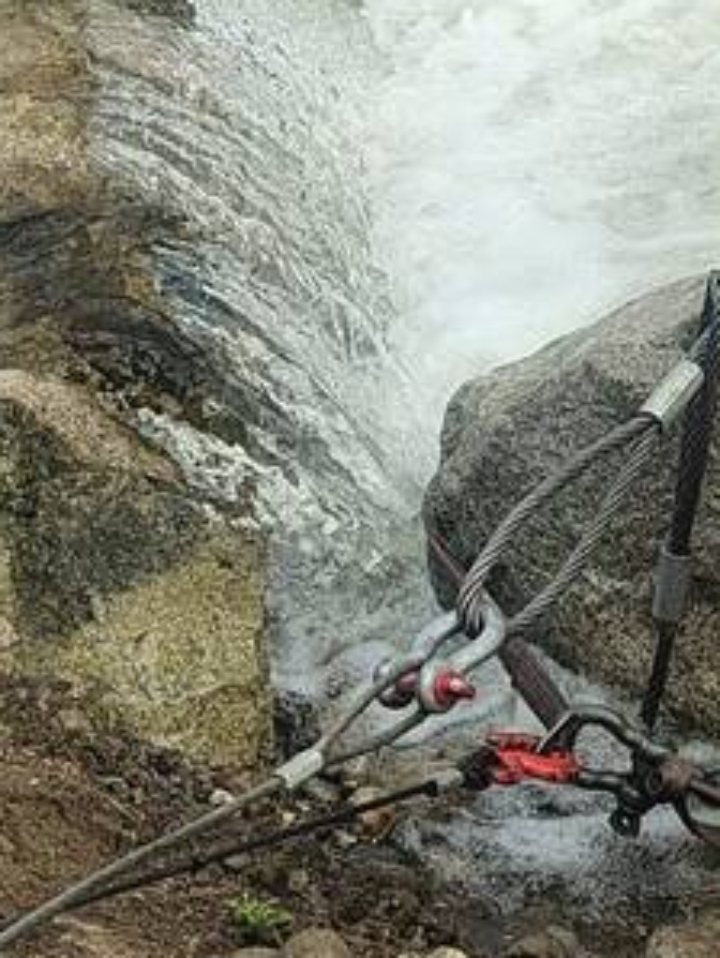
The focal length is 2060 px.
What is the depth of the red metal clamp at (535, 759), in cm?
351.4
